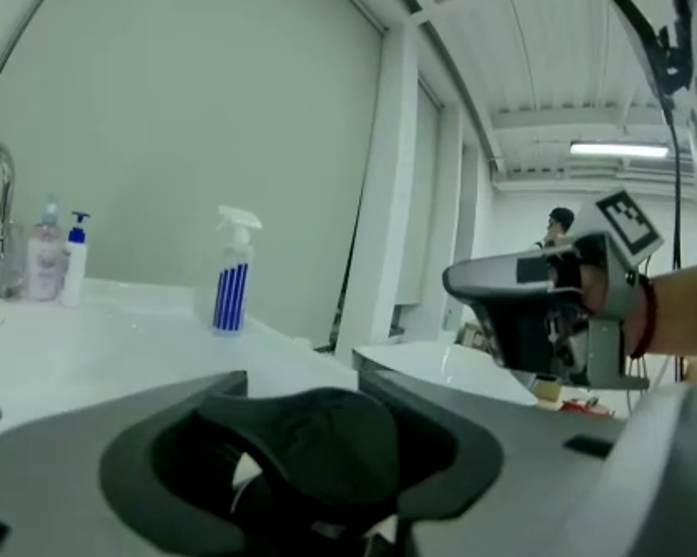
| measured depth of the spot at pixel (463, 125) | 231.3 centimetres |
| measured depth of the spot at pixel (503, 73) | 172.5 centimetres |
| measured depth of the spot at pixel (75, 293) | 28.6 centimetres |
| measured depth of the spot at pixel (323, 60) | 93.8 centimetres |
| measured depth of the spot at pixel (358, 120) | 120.3 centimetres |
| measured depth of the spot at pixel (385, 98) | 125.7 centimetres |
